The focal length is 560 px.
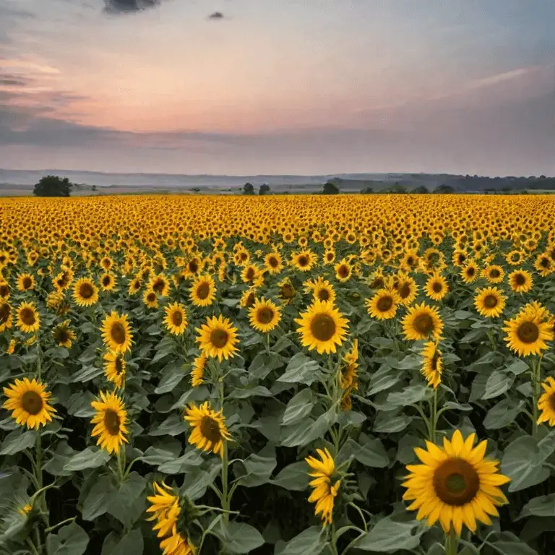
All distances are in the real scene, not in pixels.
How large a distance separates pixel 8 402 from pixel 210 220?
17301mm

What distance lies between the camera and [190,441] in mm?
3145

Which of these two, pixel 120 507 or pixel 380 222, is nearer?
pixel 120 507

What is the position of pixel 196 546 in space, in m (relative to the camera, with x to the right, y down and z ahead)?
(-0.34, 1.11, 2.33)

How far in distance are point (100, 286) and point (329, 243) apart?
5690mm

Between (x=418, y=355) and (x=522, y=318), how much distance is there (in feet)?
2.80

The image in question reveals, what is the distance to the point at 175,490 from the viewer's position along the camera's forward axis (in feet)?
7.98

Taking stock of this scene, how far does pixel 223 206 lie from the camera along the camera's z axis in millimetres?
31641

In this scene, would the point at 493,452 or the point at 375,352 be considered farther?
the point at 375,352

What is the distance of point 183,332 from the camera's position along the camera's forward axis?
563 cm

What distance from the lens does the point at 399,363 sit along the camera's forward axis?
171 inches

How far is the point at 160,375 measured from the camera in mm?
6449

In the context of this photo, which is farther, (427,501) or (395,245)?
(395,245)

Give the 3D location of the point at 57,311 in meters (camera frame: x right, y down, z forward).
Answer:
(-2.69, 0.41, 6.89)

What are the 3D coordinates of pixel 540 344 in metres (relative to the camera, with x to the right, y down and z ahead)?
(1.98, 0.50, 4.23)

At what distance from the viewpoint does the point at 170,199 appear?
42.5 m

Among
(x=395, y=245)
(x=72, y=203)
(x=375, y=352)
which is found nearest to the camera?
(x=375, y=352)

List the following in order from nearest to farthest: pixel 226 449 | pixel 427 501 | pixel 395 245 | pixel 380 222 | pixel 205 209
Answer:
pixel 427 501
pixel 226 449
pixel 395 245
pixel 380 222
pixel 205 209

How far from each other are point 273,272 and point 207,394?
169 inches

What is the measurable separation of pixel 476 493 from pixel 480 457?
141 millimetres

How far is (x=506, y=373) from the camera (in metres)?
4.54

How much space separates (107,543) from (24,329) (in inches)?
131

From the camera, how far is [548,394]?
10.1 feet
